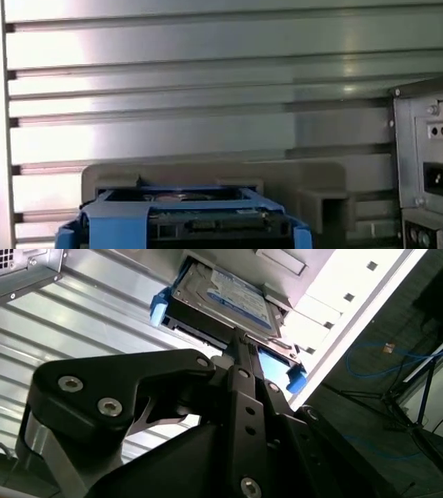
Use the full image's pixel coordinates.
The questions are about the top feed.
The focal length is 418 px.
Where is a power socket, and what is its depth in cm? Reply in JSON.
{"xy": [438, 178], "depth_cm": 31.1}
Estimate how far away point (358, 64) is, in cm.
35.5
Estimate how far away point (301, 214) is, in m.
0.332
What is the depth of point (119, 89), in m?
0.350
